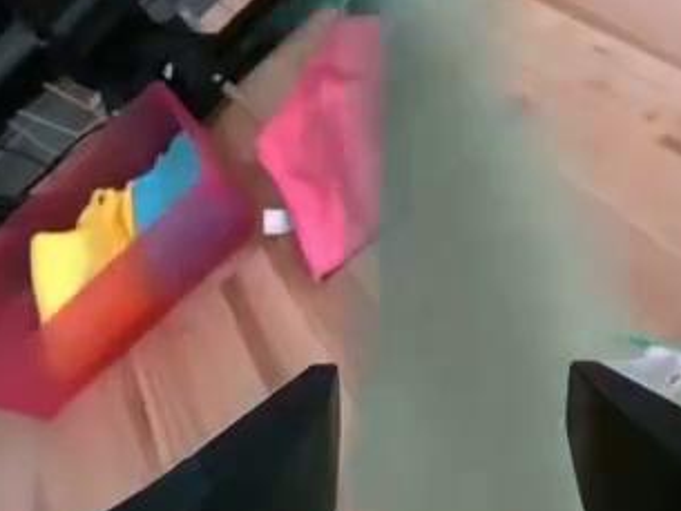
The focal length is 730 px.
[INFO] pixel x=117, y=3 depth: 63.0 cm
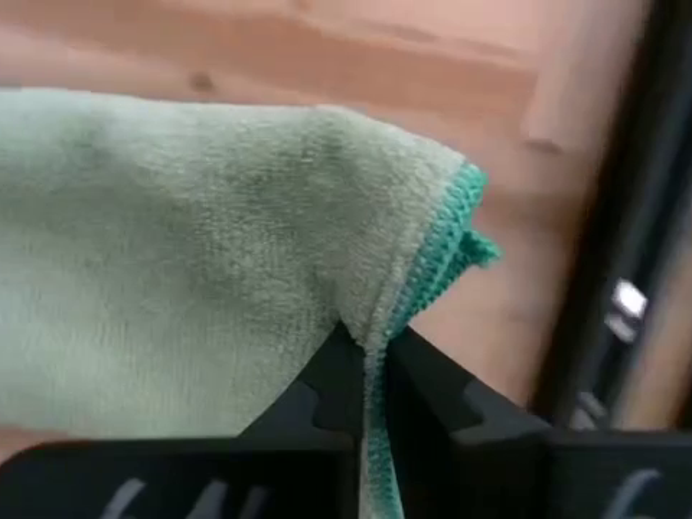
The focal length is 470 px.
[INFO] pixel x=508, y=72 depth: 14.0 cm
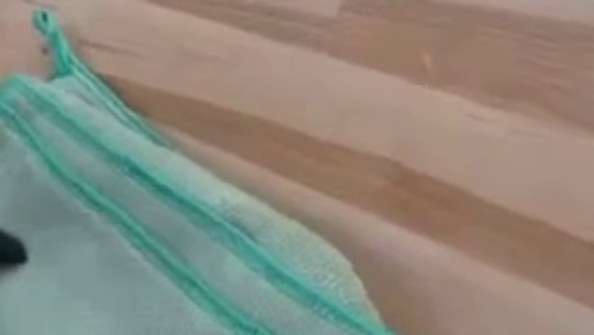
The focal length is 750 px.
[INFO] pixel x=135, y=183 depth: 26.2 cm
